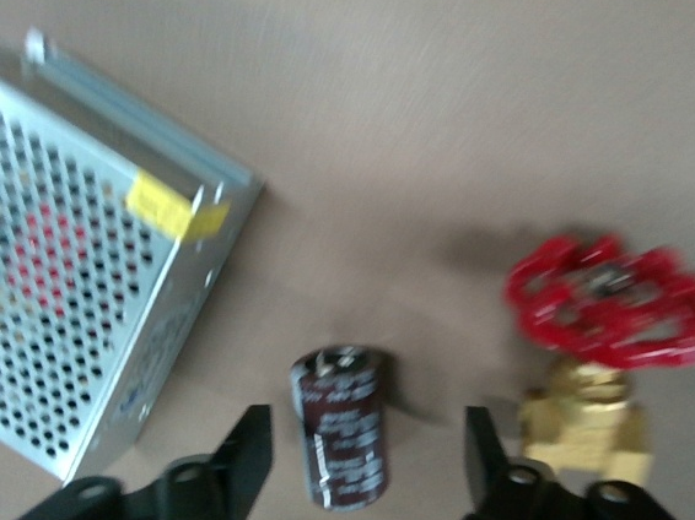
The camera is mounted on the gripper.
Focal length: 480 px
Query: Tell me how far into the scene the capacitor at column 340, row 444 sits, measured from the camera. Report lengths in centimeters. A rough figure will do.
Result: 15
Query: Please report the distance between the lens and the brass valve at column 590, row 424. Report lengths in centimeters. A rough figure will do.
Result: 14
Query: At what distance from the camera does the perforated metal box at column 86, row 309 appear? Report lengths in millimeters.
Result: 142
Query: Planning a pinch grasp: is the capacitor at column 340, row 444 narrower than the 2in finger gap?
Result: yes
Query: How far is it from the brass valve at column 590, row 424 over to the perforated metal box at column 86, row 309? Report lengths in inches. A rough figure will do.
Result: 6
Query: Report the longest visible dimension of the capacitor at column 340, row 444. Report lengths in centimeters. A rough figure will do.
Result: 5
